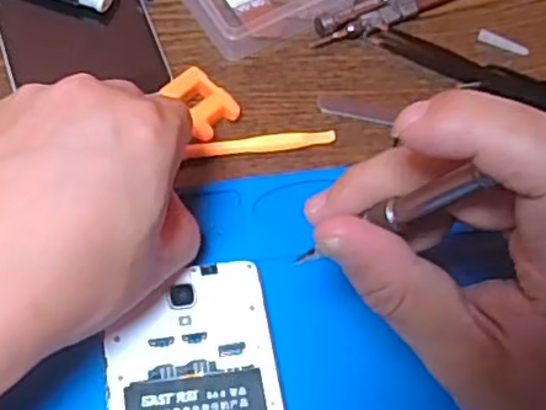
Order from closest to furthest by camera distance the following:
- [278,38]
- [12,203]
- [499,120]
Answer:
[499,120]
[12,203]
[278,38]

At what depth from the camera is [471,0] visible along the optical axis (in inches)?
16.48

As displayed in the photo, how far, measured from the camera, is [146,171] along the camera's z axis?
249mm

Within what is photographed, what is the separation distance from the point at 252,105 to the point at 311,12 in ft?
0.218

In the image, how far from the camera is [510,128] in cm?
16.8

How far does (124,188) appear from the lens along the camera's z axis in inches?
9.58

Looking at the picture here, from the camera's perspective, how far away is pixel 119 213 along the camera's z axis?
241mm

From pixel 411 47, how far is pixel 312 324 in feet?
0.543

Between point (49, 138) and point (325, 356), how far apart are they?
149mm

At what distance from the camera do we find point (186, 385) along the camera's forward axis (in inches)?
11.68

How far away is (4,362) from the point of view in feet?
0.704

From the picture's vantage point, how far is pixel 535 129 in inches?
6.63

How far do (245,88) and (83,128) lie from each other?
144 mm

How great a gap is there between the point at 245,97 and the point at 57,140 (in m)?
0.148

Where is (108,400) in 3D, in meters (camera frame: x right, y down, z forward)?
(-0.066, 0.078, 0.289)

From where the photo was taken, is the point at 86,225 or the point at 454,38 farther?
the point at 454,38

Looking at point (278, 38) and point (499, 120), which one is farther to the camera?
point (278, 38)

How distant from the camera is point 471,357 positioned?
218 mm

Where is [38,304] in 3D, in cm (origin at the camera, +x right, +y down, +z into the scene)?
(-7.2, 3.1, 22.2)

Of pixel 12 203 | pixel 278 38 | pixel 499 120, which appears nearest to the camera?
pixel 499 120

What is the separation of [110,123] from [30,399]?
121mm

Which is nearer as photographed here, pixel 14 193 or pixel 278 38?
pixel 14 193

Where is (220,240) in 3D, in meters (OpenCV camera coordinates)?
(-0.024, 0.016, 0.333)
